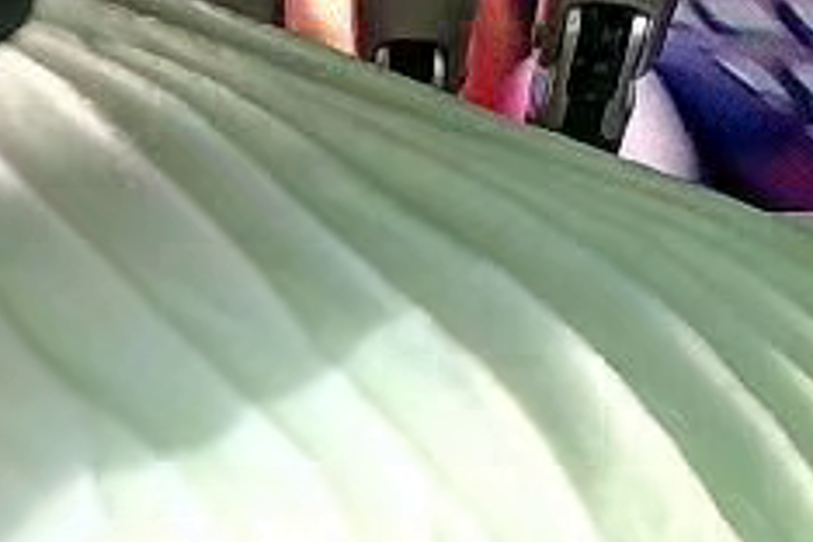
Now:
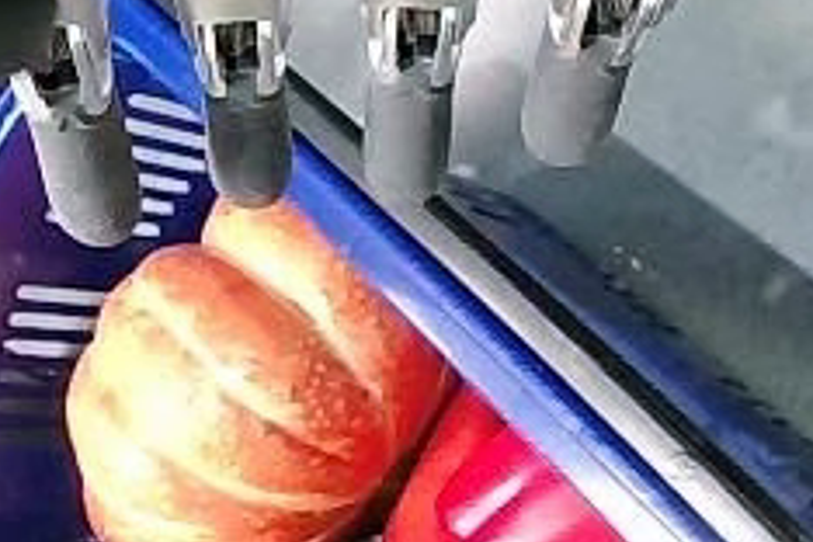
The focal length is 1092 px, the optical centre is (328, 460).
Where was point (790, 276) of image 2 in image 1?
out of view
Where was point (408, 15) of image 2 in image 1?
moved
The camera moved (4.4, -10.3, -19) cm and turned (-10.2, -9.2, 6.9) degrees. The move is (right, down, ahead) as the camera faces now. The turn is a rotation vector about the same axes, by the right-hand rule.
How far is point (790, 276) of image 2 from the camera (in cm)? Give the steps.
In image 1: out of view, so can't triangulate
Estimated depth ~ 63.5 cm
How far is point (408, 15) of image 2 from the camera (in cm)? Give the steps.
In image 1: it moved, so can't triangulate
Estimated depth ~ 14.4 cm
